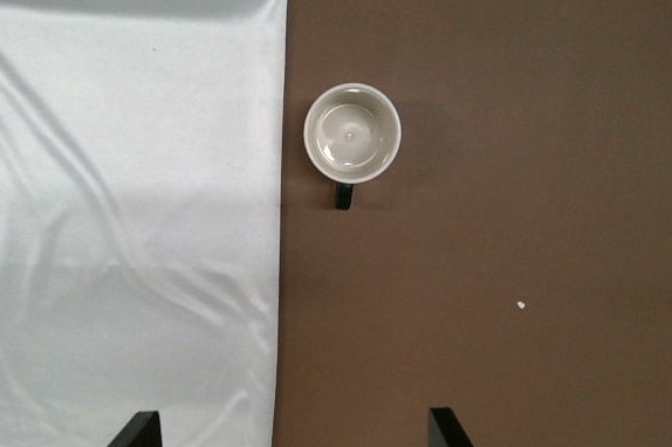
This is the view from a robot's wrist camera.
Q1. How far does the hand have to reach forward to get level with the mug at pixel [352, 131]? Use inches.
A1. Around 14.7 in.

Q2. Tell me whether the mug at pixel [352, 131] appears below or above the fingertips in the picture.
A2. Above.

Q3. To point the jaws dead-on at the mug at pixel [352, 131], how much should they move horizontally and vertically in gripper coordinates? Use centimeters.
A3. 4.5 cm right, 15.4 cm up.

